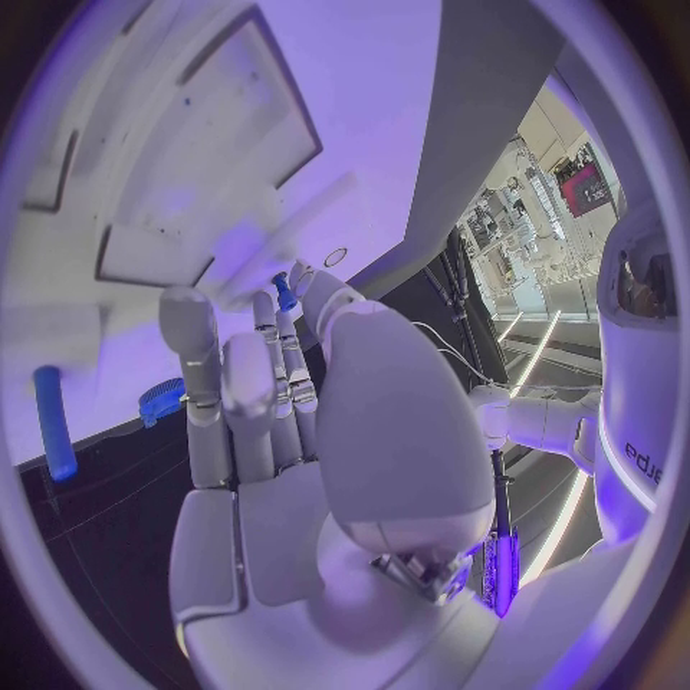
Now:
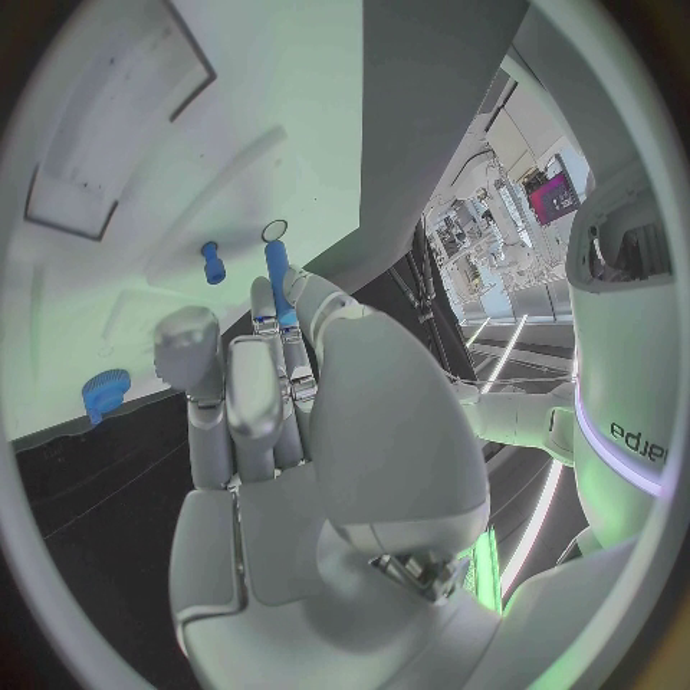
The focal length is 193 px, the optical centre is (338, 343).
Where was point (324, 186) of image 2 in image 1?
[380, 214]
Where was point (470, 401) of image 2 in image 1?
[503, 404]
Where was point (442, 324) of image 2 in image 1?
[474, 322]
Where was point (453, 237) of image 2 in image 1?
[484, 228]
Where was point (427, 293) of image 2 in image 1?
[461, 293]
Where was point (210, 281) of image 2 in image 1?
[283, 309]
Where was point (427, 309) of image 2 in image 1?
[461, 309]
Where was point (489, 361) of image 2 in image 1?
[521, 358]
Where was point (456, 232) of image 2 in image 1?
[487, 222]
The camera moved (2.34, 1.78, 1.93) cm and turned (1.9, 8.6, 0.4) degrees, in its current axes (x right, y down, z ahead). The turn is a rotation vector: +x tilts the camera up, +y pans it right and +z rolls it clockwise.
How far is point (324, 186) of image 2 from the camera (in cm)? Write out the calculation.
Same point in image 1: (380, 214)
Lens distortion: too large to triangulate
Depth by eye: about 13.3 cm
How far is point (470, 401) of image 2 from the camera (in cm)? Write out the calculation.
Same point in image 1: (503, 404)
Lens distortion: too large to triangulate
Depth by eye: about 35.5 cm
